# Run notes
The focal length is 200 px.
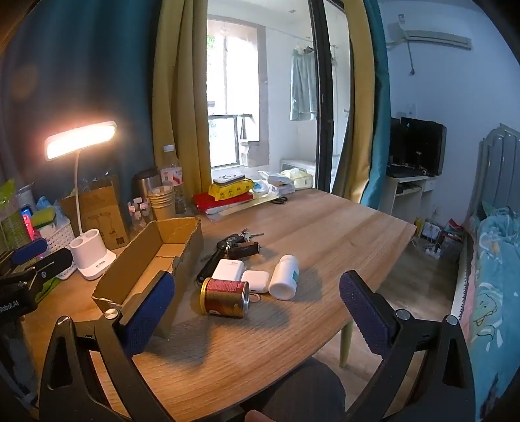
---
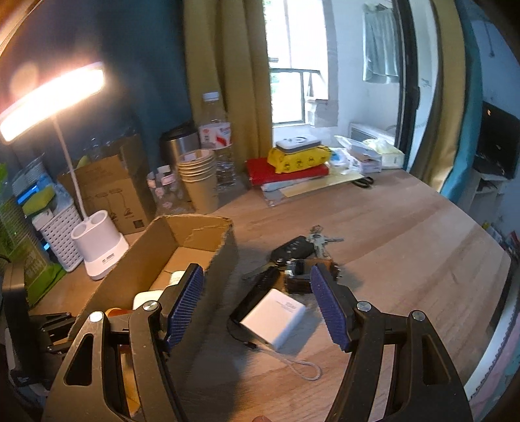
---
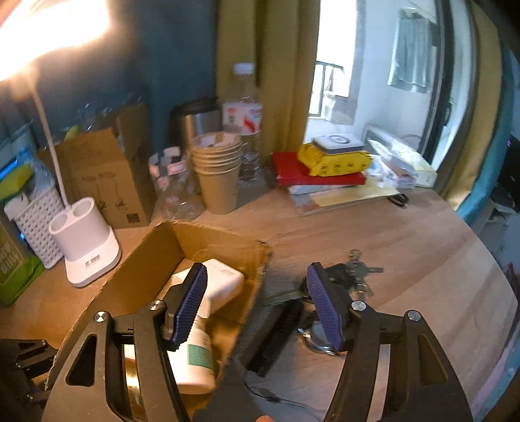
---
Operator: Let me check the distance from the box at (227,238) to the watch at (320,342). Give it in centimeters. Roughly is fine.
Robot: 14 centimetres.
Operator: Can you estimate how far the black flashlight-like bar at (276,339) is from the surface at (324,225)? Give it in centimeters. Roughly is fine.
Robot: 19 centimetres.
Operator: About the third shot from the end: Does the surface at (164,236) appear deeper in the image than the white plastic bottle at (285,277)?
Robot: Yes.
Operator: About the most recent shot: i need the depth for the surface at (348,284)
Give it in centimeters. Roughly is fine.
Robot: 21 centimetres.
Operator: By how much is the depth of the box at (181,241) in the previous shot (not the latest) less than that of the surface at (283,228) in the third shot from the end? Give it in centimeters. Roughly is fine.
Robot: 20 centimetres.
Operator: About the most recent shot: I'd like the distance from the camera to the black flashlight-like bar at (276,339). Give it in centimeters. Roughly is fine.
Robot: 16 centimetres.
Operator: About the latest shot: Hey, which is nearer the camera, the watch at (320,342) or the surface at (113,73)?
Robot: The watch at (320,342).
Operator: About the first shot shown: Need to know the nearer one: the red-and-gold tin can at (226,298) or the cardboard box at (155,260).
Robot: The red-and-gold tin can.
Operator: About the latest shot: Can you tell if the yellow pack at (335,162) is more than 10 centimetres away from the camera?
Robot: Yes.
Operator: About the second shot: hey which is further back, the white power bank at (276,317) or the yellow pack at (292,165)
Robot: The yellow pack.
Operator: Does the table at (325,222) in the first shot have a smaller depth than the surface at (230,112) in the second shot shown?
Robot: No.
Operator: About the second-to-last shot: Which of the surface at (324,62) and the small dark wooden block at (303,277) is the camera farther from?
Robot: The surface at (324,62).
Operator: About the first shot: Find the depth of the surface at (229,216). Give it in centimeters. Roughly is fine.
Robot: 59 centimetres.
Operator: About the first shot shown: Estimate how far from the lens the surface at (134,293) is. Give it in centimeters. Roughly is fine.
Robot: 30 centimetres.
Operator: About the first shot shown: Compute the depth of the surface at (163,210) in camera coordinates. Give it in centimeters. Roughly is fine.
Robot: 49 centimetres.
